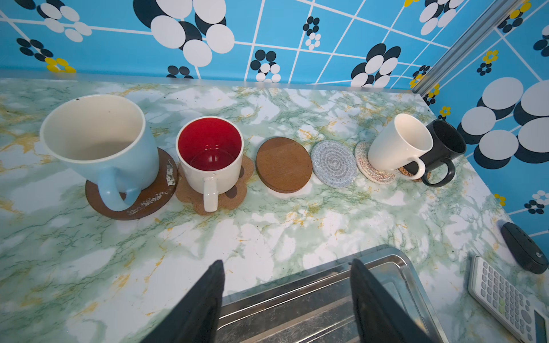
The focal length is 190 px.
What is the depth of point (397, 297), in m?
0.310
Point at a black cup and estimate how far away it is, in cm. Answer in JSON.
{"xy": [450, 150], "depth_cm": 36.9}
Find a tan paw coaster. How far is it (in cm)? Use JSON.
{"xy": [229, 199], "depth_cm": 31.4}
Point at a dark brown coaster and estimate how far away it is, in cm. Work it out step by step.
Position in the image: (283, 160)
Edges: (256, 156), (311, 174)
Span in the image = sqrt((311 - 256)^2 + (174 - 156)^2) = 58 px
Physical span: about 10.9 cm
Distance from the camera = focal length * physical span / span in the image = 190 * 10.9 / 58 = 35.7 cm
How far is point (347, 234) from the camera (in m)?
0.343
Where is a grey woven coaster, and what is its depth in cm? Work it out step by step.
Position in the image: (334, 163)
Edges: (329, 140), (338, 187)
Span in the image = sqrt((338 - 329)^2 + (187 - 140)^2) = 48 px
Physical span: about 10.3 cm
Distance from the camera = focal length * physical span / span in the image = 190 * 10.3 / 48 = 40.8 cm
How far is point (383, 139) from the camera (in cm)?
37.7
